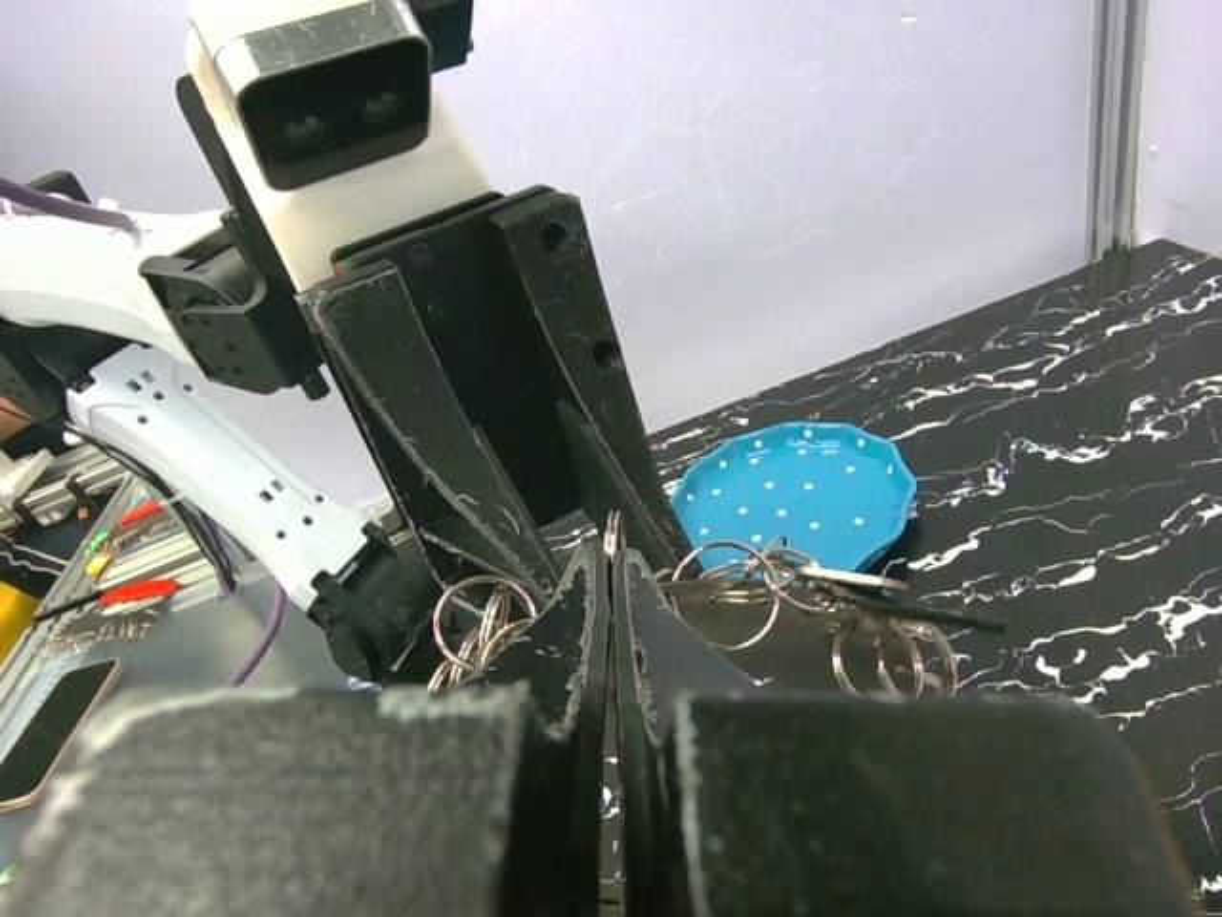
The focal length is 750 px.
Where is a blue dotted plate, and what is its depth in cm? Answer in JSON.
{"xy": [825, 486], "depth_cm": 61.2}
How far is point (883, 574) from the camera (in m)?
0.533
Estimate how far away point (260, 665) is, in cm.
67.9
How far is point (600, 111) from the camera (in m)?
0.660
